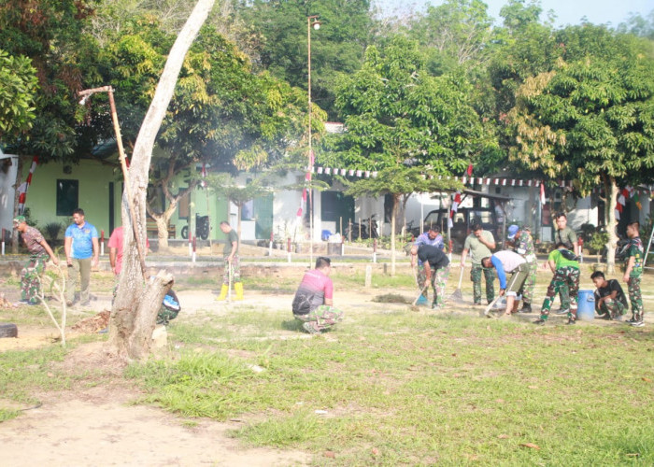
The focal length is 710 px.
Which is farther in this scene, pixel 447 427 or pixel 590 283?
pixel 590 283

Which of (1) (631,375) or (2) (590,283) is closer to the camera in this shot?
(1) (631,375)

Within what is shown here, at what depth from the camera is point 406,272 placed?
20.9m

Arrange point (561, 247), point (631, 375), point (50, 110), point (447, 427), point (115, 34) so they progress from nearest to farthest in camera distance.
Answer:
1. point (447, 427)
2. point (631, 375)
3. point (561, 247)
4. point (50, 110)
5. point (115, 34)

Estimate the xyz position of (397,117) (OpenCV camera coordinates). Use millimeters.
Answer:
(2866, -4726, 28719)

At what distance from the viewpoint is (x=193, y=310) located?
41.5 feet

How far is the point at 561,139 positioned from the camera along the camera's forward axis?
24.9m

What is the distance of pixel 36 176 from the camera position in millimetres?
25812

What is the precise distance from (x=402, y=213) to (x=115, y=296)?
22345mm

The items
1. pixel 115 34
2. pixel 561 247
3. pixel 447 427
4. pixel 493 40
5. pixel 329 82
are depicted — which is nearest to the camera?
pixel 447 427

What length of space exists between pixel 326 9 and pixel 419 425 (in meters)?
37.3

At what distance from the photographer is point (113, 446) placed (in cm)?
516

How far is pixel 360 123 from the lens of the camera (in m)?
27.7

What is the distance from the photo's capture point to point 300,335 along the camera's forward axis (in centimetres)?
994

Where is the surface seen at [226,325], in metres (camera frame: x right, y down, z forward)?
(-1.54, 1.41, 10.86)

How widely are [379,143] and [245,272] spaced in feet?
36.7

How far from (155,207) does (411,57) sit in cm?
1191

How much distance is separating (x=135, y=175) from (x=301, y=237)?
2092cm

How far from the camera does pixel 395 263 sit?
21203 mm

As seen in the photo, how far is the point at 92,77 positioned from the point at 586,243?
20.2 meters

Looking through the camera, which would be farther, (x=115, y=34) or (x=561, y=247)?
(x=115, y=34)

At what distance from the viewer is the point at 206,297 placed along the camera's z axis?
15.0 metres

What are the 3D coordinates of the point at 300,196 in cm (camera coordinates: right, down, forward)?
(-112, -155, 2977)
